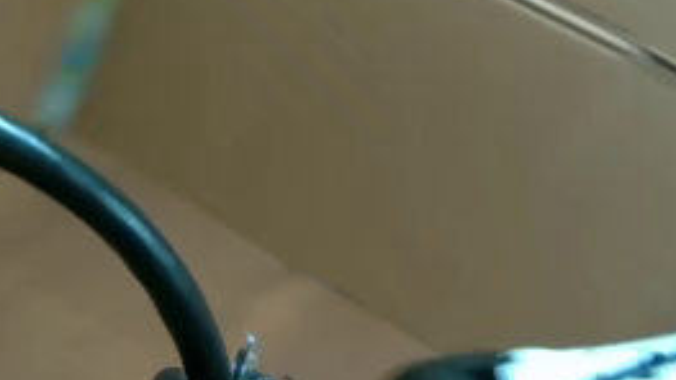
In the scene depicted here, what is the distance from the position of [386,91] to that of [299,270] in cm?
26.6

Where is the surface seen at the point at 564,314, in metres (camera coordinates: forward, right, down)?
(1.047, 0.262, 0.145)

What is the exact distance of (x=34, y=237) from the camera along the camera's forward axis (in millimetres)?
889

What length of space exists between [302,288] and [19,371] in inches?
16.64

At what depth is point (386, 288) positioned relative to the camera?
3.573 ft

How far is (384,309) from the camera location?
109.7 centimetres

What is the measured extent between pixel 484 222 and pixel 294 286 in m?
0.24

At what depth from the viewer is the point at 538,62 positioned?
0.96 meters

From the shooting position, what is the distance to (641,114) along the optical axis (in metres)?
0.96

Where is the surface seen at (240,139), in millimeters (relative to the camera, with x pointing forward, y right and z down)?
(1075, -128, -65)

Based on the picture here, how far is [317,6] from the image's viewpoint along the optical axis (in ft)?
3.27

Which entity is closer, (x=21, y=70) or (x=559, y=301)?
(x=21, y=70)

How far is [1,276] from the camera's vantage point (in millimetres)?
810

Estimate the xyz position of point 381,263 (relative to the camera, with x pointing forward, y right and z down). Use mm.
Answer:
(1080, 51, 90)

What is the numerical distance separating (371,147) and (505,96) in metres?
0.17

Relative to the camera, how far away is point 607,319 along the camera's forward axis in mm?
1038

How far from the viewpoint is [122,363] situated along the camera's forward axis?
31.33 inches

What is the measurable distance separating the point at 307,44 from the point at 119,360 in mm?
441

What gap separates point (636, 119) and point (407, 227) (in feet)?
0.94
